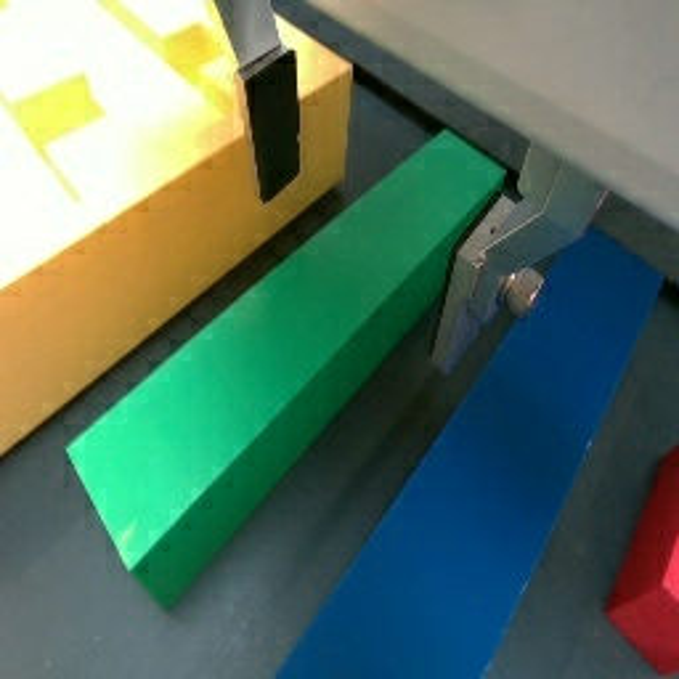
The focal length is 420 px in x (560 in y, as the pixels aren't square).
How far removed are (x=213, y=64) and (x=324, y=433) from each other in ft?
0.465

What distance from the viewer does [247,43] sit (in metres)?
0.145

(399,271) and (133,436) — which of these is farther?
(399,271)

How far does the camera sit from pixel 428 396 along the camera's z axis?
0.593ft

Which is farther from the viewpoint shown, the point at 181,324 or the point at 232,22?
the point at 181,324

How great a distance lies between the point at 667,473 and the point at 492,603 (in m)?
0.105

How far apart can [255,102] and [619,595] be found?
182 millimetres

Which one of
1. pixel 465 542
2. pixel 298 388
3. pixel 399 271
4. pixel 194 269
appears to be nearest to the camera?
pixel 465 542

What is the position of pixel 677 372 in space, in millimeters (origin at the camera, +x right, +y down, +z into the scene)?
(165, 12, 196)

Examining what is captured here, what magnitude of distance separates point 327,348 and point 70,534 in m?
0.103

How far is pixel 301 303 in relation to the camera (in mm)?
153

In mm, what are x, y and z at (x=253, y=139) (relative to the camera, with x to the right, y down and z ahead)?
(-30, -57, 156)

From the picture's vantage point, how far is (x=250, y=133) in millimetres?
155

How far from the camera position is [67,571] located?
0.139m

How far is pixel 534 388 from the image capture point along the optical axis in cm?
14.1

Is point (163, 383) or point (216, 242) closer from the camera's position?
point (163, 383)

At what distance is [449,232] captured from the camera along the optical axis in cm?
17.8

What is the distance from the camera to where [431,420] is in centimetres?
17.5

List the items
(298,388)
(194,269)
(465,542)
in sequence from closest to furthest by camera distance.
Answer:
1. (465,542)
2. (298,388)
3. (194,269)

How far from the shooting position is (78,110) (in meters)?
0.193

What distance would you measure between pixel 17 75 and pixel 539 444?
24.1cm

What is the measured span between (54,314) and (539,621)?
18.7 centimetres

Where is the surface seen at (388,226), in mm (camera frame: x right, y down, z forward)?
(24, -36, 176)
